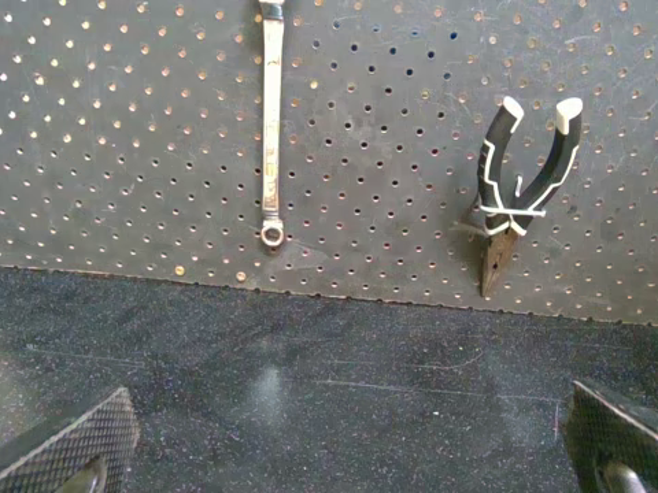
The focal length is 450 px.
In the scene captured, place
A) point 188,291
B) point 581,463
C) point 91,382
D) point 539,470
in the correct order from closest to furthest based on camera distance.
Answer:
point 581,463 → point 539,470 → point 91,382 → point 188,291

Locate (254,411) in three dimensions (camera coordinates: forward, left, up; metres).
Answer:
(0.274, 0.046, -0.102)

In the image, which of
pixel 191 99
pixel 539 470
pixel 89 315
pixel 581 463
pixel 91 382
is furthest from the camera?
pixel 89 315

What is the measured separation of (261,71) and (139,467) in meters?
0.253

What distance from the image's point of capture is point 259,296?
37.3 centimetres

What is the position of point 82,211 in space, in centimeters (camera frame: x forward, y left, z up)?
(36.0, 19.7, 2.8)

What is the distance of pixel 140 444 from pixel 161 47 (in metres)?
0.251

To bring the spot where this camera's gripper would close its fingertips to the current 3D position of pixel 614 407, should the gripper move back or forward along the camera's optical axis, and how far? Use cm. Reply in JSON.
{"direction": "back", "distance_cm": 1.8}

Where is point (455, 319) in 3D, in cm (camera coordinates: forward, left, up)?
(36.1, -10.4, -6.0)

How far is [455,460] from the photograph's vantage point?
251mm

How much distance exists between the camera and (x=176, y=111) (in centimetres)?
32.0

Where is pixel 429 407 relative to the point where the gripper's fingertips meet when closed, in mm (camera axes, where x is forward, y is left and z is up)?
(187, -62, -67)

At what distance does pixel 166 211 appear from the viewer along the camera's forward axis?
354 millimetres

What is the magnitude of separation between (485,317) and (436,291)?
1.81 inches

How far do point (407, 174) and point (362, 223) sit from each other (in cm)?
5.2

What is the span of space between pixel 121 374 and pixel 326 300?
0.162 m

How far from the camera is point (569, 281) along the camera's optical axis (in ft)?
1.173

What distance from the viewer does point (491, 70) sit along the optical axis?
0.294m

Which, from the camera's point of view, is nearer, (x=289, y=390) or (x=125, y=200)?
(x=289, y=390)

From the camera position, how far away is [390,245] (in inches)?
13.92

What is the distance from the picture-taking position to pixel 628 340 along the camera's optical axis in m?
0.351

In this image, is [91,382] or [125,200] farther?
[125,200]

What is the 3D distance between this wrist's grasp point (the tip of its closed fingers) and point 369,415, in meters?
0.194

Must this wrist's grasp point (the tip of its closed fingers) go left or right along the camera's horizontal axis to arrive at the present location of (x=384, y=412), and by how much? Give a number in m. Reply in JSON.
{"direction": "right", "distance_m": 0.033}

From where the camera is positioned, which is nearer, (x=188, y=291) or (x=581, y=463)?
(x=581, y=463)

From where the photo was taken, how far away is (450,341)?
1.107 feet

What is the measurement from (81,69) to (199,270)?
170 millimetres
